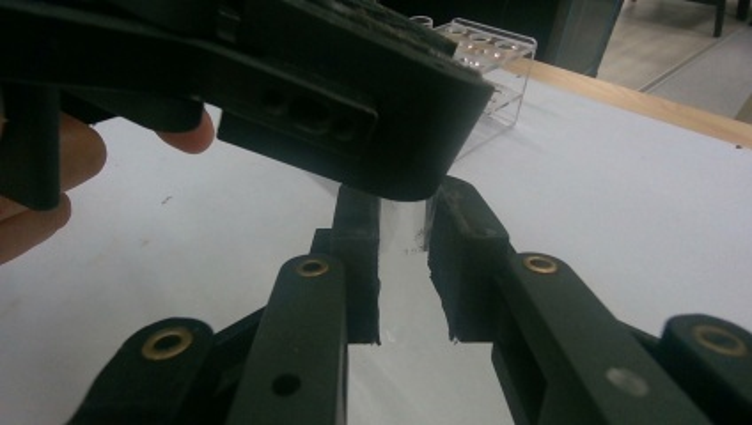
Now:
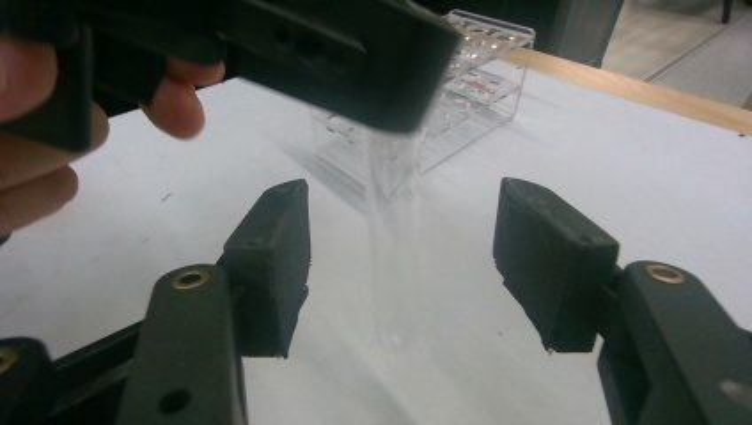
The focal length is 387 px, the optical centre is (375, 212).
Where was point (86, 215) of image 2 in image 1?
[84, 216]
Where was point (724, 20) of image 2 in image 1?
[716, 34]
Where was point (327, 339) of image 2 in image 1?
hidden
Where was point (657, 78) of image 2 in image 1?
[651, 89]
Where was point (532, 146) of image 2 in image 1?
[533, 154]
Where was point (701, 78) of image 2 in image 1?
[694, 90]
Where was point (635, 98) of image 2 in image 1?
[634, 108]
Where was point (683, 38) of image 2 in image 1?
[677, 50]
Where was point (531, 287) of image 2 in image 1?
on the gripper
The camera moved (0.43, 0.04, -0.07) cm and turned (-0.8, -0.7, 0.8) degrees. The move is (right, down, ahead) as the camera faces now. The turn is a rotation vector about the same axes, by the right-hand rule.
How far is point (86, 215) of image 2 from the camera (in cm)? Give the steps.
In image 1: (84, 216)
Lens distortion: small
With the camera's turn undone = (84, 216) rotated by (0.8, 0.7, -0.8) degrees = (91, 215)
Parallax in x = 91 − 86 = 5 px, too small to triangulate
Depth ≈ 25.7 cm
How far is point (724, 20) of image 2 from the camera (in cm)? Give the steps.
In image 1: (716, 34)
Lens distortion: small
With the camera's turn undone = (716, 34) rotated by (0.8, 0.7, -0.8) degrees = (724, 21)
Parallax in y = 21 − 20 = 1 px, too small to triangulate
Depth ≈ 243.3 cm
